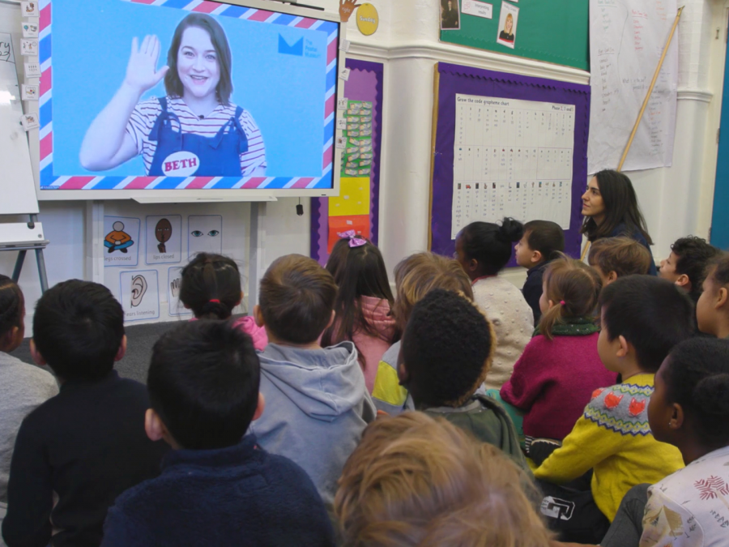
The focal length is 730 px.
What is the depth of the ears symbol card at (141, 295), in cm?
357.4
